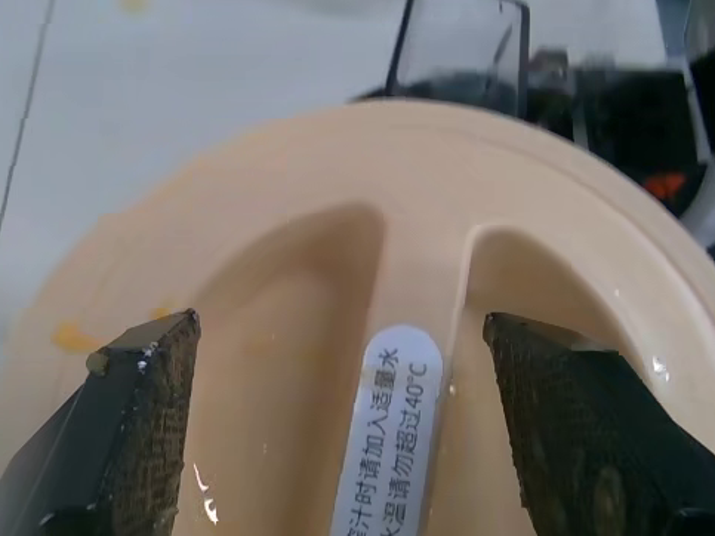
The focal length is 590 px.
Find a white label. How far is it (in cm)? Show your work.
Position in the image: (378, 510)
Edge pixels: (347, 451), (427, 464)
Size in pixels = √((427 − 347)² + (464 − 451)²) = 81 px
Physical size ≈ 1.2 cm
Depth = focal length × physical size / size in pixels = 590 × 1.2 / 81 = 8.7 cm
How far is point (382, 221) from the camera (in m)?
0.113
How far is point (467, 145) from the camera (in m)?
0.117
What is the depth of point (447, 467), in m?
0.109
